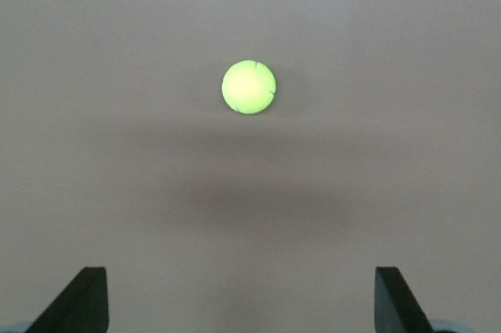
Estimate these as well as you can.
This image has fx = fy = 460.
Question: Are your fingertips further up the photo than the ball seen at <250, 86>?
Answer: no

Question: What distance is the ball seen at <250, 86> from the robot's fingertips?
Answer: 40.3cm

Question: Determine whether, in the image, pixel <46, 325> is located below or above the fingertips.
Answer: below

